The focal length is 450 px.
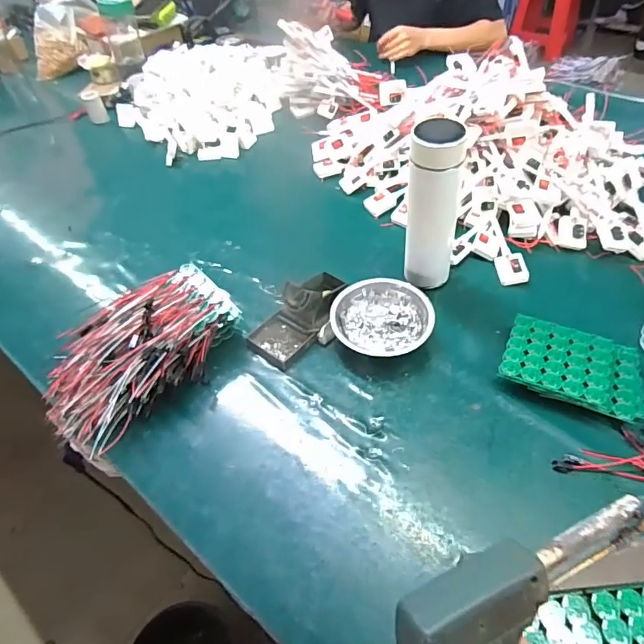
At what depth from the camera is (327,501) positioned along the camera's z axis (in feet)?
1.542

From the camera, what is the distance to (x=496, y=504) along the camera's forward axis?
45.4cm

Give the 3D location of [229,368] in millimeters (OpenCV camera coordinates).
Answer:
(-119, 59, 590)

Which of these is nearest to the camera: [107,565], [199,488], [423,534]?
[423,534]

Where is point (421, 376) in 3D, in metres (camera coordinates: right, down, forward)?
(0.121, 0.066, 0.557)

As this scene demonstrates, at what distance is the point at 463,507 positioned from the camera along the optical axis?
0.456 metres

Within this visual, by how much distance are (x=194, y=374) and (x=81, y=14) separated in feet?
4.386

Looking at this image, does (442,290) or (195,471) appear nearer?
(195,471)

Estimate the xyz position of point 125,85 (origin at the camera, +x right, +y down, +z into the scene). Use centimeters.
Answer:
(-51.6, -62.0, 117.6)

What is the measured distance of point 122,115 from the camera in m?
1.079

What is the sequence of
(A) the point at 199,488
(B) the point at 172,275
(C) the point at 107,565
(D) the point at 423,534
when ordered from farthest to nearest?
(C) the point at 107,565 > (B) the point at 172,275 > (A) the point at 199,488 > (D) the point at 423,534

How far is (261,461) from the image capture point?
49.9cm

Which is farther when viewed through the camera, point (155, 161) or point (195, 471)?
point (155, 161)

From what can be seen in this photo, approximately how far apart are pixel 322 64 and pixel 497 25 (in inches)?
23.22

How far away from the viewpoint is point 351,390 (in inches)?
21.69

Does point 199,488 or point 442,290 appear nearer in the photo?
point 199,488

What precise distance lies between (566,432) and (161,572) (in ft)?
3.181

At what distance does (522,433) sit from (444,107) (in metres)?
0.537

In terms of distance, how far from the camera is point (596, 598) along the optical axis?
1.287 feet

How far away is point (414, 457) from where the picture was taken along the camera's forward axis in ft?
1.625

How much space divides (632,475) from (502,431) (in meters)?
0.127

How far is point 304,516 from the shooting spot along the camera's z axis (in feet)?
1.523

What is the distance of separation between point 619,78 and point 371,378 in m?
2.395
